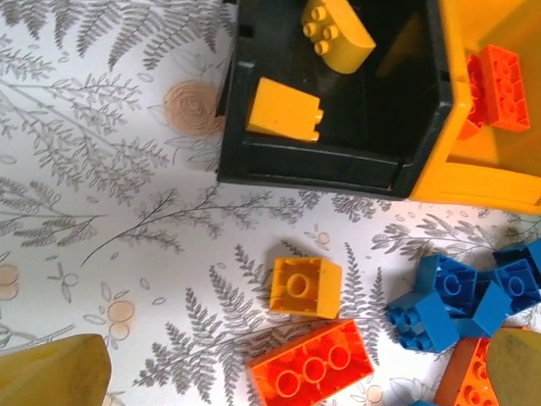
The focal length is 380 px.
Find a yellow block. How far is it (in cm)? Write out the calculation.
Position in the image: (331, 25)
Edges: (310, 40), (354, 12)
Apparent span = √((354 - 310)² + (40 - 12)²) = 52 px
Real span ≈ 3.7 cm
Depth = focal length · real span / apparent span = 380 · 3.7 / 52 = 27.0 cm
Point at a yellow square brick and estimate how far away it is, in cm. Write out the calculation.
Position in the image: (305, 282)
Edges: (273, 281), (340, 289)
Apparent span = √((340 - 273)² + (289 - 281)²) = 67 px
Real span ≈ 4.0 cm
Depth = focal length · real span / apparent span = 380 · 4.0 / 67 = 22.7 cm
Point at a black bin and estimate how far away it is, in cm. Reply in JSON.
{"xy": [379, 127], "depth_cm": 26.1}
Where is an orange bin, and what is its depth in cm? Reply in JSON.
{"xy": [481, 10], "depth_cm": 30.4}
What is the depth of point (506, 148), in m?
0.305
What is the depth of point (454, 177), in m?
0.240
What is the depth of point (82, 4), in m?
0.238
